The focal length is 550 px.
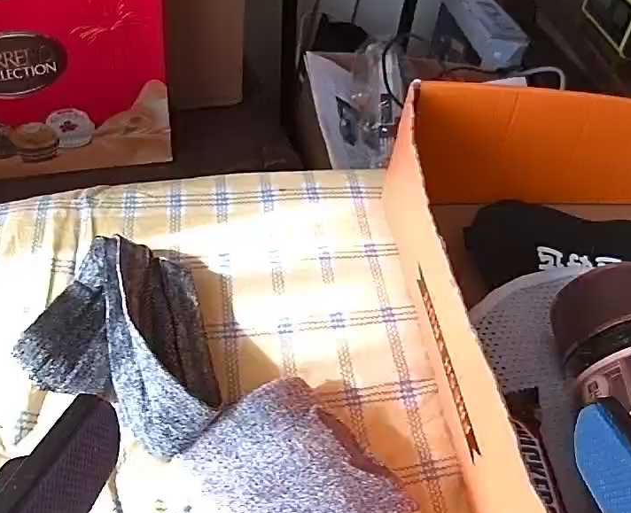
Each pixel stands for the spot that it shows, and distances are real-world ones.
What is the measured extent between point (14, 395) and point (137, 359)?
0.265 ft

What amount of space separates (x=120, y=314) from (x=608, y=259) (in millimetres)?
306

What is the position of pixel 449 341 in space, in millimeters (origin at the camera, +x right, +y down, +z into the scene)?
(56, 36, 224)

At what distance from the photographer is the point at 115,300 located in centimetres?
26.3

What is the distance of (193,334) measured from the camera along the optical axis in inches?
10.55

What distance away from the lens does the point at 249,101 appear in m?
0.707

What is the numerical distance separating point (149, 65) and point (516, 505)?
0.505 m

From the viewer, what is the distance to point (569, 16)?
70.7 centimetres

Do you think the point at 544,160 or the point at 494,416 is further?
the point at 544,160

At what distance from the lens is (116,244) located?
0.915 feet

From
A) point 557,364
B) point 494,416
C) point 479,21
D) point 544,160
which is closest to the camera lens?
point 494,416

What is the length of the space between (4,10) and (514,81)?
66.1cm

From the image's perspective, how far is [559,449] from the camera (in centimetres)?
23.5

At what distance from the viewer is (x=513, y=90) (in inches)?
11.83

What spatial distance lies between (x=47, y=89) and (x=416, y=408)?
1.553 feet

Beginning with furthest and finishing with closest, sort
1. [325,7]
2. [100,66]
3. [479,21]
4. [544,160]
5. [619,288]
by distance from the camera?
[325,7] → [479,21] → [100,66] → [544,160] → [619,288]

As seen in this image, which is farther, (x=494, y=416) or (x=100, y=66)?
(x=100, y=66)

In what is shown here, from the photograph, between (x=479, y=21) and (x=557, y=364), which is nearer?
(x=557, y=364)

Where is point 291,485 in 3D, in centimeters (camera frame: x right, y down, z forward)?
(-1.1, 9.4, 21.0)

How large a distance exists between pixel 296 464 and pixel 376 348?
0.307ft

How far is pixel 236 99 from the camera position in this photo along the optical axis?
695 mm

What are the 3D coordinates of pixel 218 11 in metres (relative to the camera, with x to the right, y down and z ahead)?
(-0.115, -0.283, 0.583)

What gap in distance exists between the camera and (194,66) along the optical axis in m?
0.635
